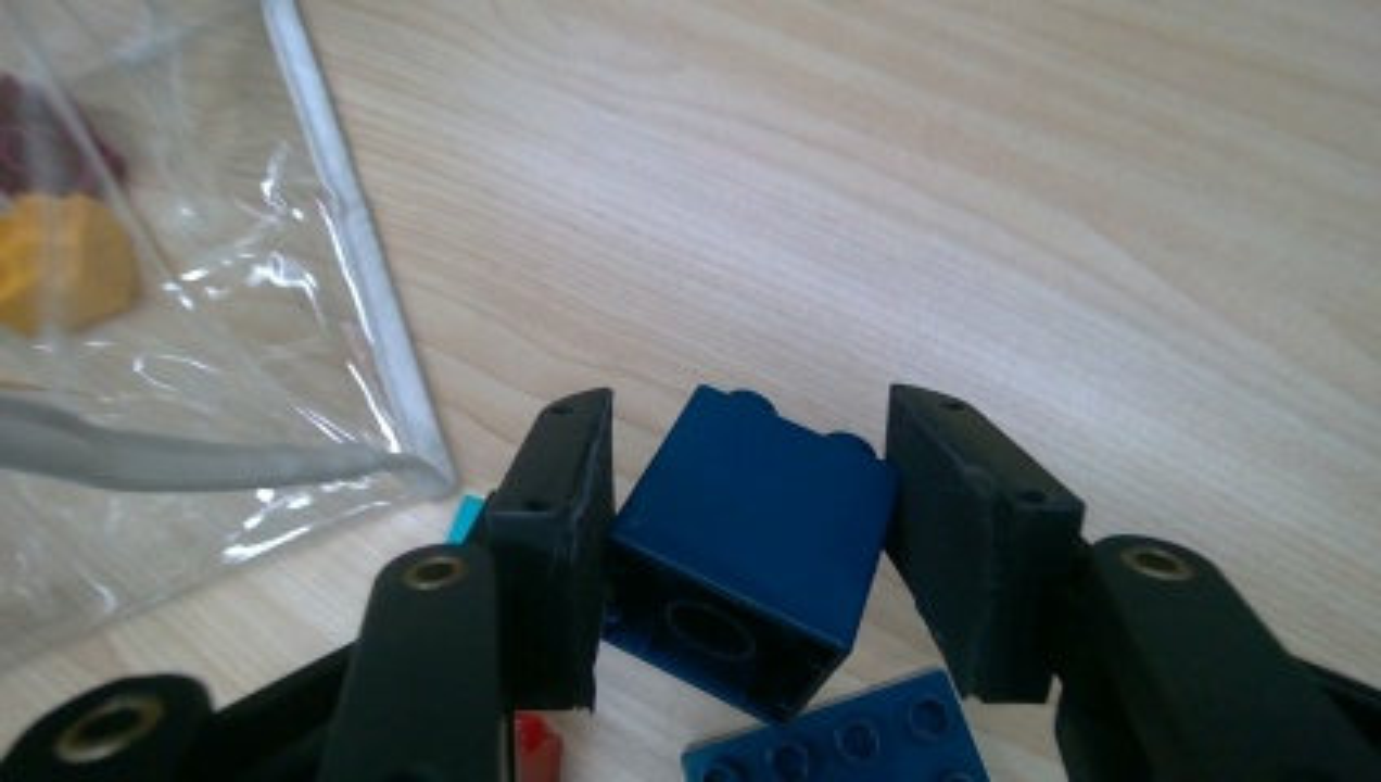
How wide does the dark blue square toy block located at (747, 539) measure?
Answer:
About 1.2 inches
Distance of the dark blue square toy block located at (747, 539) from the lens?
Answer:
About 3.5 inches
